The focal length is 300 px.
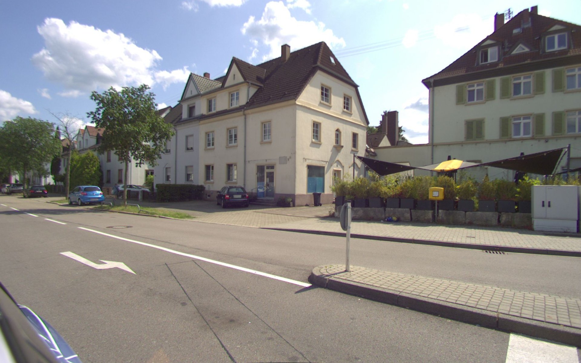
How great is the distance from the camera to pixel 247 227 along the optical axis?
40.6 ft

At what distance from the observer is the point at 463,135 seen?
24932mm

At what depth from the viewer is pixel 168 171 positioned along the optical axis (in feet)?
108

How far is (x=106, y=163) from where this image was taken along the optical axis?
147 feet

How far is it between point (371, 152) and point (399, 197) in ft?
56.6

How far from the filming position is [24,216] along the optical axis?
1541cm

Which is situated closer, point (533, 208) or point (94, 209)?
point (533, 208)

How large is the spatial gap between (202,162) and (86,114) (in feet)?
35.5

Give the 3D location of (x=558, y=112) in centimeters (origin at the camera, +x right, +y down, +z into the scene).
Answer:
(1921, -469, 2128)

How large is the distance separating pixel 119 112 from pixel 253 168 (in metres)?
9.66

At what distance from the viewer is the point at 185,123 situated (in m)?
29.2

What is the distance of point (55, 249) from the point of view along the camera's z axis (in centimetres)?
719

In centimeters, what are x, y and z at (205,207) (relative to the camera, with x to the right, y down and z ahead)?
(-566, 189, 2137)

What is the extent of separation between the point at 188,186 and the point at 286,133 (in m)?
11.1

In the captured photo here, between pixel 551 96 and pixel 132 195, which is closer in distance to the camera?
pixel 551 96

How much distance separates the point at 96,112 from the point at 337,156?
17.2 meters

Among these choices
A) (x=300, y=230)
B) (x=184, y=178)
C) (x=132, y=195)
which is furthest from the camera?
(x=132, y=195)

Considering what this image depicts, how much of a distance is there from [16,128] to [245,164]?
123 feet

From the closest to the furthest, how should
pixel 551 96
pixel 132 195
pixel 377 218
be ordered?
1. pixel 377 218
2. pixel 551 96
3. pixel 132 195

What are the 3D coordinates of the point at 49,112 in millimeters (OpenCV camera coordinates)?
(-19814, -5490, 25243)

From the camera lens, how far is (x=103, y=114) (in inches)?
708

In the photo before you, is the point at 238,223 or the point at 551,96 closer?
the point at 238,223

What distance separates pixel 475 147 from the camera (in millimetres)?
24364
